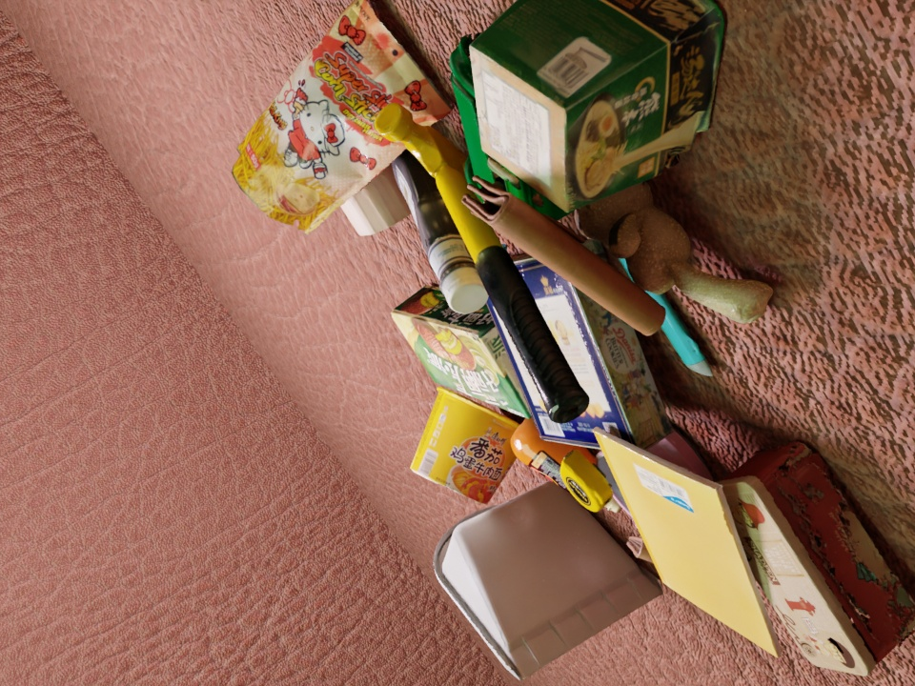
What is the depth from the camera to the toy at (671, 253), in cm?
59.5
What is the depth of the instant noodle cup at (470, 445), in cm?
110.0
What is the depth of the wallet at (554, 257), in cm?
57.7
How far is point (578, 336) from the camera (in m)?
0.77
